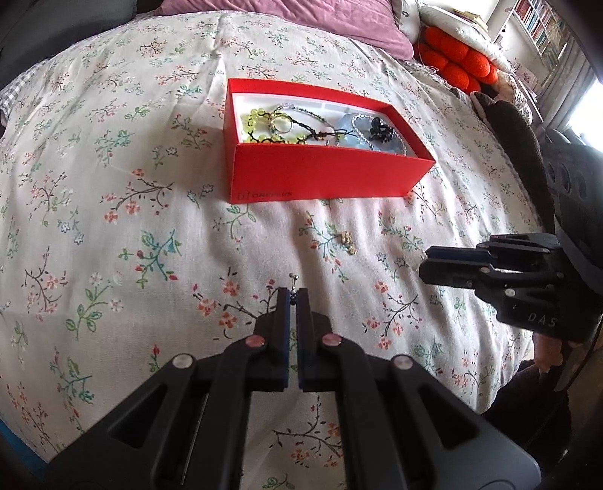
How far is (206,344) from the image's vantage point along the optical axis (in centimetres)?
11.6

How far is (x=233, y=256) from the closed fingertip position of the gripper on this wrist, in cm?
4.7

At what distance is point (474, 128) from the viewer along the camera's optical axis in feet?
1.26

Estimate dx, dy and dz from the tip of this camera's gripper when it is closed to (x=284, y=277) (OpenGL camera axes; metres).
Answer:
(-0.004, 0.009, -0.019)

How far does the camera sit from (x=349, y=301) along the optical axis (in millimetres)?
153

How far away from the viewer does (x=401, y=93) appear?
37.9cm

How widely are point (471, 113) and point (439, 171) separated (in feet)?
1.19

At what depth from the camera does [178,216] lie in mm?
147

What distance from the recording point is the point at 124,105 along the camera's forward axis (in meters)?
0.18

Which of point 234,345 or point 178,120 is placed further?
point 178,120

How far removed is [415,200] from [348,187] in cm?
9.5

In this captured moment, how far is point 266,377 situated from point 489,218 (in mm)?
381

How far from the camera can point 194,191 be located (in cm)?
15.9

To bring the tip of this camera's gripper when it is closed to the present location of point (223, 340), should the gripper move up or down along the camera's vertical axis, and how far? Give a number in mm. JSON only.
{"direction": "down", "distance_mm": 25}

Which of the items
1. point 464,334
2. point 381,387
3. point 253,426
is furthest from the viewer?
point 464,334

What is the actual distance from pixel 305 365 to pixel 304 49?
0.47m

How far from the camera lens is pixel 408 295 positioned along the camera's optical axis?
170mm

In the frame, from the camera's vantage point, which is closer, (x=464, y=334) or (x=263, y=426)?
(x=263, y=426)

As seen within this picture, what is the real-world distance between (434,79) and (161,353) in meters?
0.85

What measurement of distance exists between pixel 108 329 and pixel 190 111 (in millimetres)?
205

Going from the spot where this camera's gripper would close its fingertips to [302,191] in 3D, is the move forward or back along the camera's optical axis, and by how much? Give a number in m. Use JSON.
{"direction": "forward", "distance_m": 0.044}

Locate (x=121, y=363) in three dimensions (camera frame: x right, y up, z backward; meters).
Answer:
(-0.097, -0.072, -0.091)

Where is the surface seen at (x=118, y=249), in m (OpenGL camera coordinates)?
(-0.114, -0.008, -0.121)

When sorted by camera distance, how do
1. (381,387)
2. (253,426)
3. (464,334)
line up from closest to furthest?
1. (381,387)
2. (253,426)
3. (464,334)

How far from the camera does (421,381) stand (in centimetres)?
5.3

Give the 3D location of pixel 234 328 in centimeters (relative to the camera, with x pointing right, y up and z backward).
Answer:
(-3.4, -5.4, -12.6)

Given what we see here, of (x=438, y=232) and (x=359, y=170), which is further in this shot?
(x=438, y=232)
